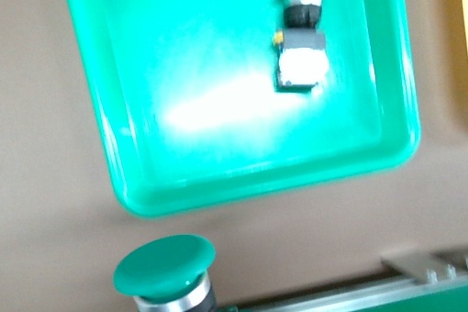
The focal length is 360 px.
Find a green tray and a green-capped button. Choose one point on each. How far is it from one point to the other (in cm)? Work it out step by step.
Green tray: pixel (200, 132), depth: about 30.5 cm
Green-capped button: pixel (160, 271), depth: about 13.1 cm
Offset in the image plane: about 8.6 cm
Depth offset = 30.5 - 13.1 = 17.4 cm
Total distance = sqrt(offset in the image plane^2 + depth offset^2) = sqrt(8.6^2 + 17.4^2) = 19.4 cm
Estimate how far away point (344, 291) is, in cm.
28.6
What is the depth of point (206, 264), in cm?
13.5
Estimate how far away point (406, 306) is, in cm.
25.7
